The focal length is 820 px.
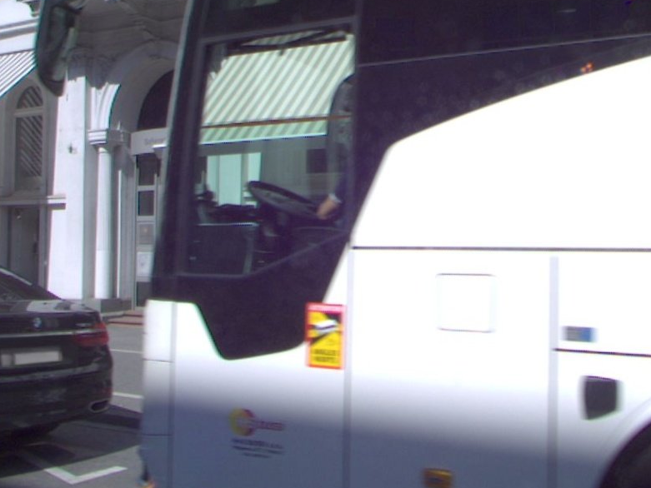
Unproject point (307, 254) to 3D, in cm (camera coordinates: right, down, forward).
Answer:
(-6, 4, 333)

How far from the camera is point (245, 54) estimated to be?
3.69 meters

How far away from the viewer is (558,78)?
2780 mm

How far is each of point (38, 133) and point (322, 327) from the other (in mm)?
15578

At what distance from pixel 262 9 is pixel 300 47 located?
0.22m

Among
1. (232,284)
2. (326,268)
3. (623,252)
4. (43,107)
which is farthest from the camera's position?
(43,107)

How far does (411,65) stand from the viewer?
3069 millimetres

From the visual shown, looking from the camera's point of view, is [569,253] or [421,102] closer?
[569,253]

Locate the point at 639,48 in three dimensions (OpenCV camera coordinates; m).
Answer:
(1.06, -0.63, 2.66)

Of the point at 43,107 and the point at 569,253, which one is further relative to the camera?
the point at 43,107

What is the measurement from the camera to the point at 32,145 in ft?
57.4

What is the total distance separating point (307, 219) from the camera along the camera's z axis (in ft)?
11.8

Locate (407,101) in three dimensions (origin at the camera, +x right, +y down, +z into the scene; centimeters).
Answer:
(32, -53, 309)

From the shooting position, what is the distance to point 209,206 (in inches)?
149

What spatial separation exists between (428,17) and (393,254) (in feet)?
2.96

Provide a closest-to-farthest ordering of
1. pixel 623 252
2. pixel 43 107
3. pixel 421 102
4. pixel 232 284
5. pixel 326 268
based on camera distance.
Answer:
pixel 623 252 < pixel 421 102 < pixel 326 268 < pixel 232 284 < pixel 43 107

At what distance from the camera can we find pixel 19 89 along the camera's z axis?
16.9 m

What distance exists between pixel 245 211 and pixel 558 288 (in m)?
1.50

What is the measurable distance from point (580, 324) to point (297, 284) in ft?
3.80

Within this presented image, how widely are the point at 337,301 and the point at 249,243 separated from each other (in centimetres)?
56

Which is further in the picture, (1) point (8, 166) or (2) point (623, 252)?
(1) point (8, 166)

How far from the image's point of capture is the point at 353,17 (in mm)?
3268

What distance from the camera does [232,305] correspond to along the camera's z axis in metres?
3.45
